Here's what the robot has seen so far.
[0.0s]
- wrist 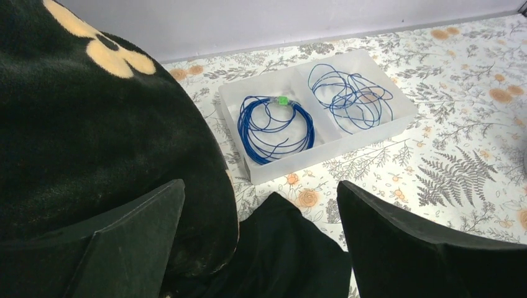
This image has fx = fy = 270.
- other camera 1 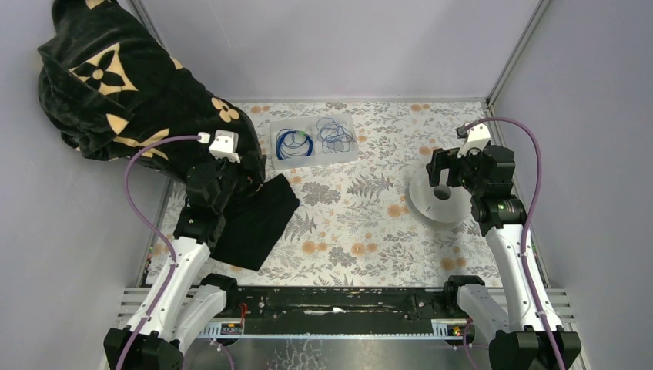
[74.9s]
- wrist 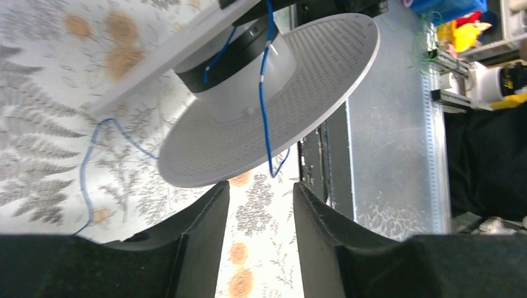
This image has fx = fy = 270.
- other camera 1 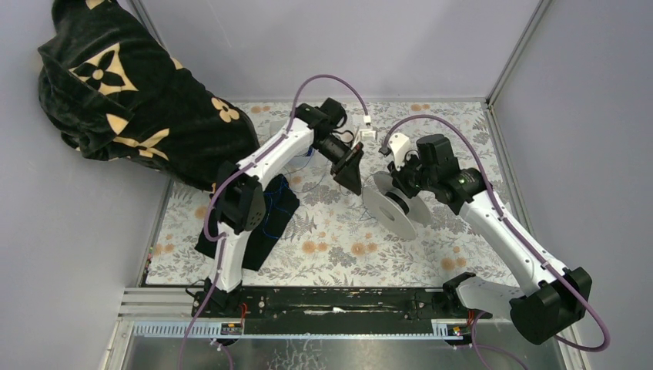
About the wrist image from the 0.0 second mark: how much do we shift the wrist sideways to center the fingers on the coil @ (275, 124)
right: 0.8 inches

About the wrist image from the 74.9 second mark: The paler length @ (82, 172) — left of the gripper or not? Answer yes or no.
yes

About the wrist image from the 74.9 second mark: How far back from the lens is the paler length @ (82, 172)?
approx. 9.8 inches

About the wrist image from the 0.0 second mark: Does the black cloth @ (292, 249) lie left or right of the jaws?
right

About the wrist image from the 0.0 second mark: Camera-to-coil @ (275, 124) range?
approx. 18.6 inches

